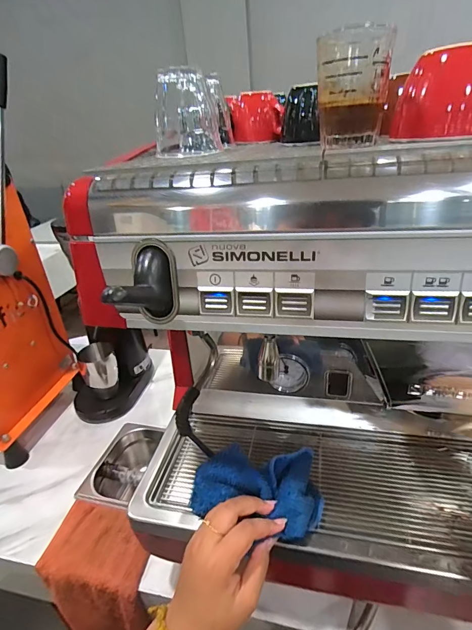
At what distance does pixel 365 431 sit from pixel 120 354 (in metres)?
0.519

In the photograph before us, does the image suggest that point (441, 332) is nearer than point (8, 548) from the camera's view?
Yes

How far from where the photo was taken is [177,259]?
0.929 ft

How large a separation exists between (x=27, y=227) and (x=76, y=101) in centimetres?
49.1

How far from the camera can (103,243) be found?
0.992 ft

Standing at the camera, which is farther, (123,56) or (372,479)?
(123,56)

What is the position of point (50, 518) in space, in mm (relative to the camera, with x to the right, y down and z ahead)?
(-294, 321, 581)

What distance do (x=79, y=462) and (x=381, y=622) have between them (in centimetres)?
51.1

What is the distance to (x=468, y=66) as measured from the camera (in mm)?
289

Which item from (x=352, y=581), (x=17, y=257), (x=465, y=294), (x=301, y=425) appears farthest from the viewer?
(x=17, y=257)

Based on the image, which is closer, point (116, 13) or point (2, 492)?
point (2, 492)

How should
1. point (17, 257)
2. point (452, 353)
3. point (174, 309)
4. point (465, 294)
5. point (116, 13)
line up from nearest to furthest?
point (465, 294)
point (174, 309)
point (452, 353)
point (17, 257)
point (116, 13)

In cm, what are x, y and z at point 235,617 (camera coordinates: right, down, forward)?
(-0.1, 26.3, 32.0)

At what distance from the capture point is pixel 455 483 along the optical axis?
0.425m

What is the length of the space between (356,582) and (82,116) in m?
1.198

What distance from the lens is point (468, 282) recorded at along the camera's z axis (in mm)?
241

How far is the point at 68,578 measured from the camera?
1.664ft

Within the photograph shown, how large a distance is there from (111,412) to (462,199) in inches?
27.71

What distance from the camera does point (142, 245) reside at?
0.289 m

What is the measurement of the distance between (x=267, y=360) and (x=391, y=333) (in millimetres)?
148

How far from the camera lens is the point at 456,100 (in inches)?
11.51

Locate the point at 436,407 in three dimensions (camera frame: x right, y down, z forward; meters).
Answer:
(0.178, 0.082, 0.326)

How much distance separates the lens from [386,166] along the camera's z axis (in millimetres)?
251
